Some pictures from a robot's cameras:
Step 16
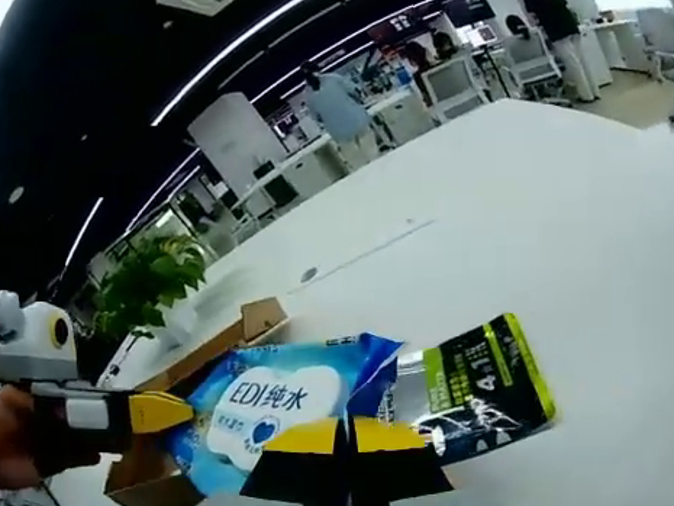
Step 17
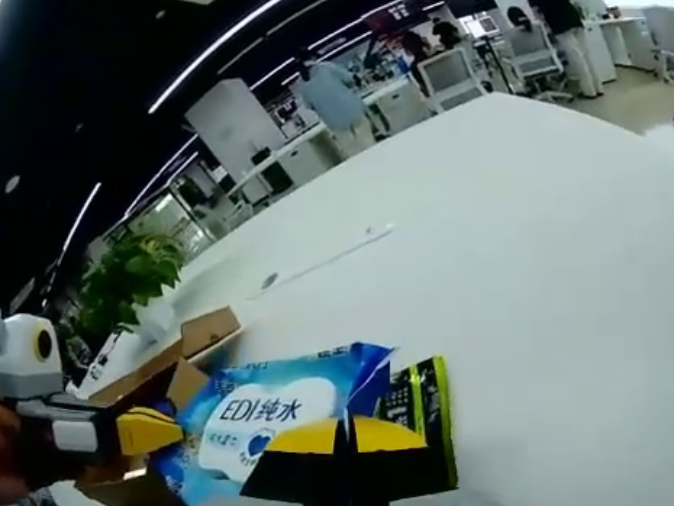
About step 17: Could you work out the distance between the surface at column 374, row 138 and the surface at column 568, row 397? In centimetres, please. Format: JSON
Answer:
{"value_cm": 285.5}
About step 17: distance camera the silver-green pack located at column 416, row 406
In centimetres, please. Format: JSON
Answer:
{"value_cm": 20.6}
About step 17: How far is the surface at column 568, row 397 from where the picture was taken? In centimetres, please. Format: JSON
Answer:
{"value_cm": 14.0}
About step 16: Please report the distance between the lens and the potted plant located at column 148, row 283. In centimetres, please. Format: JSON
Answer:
{"value_cm": 65.3}
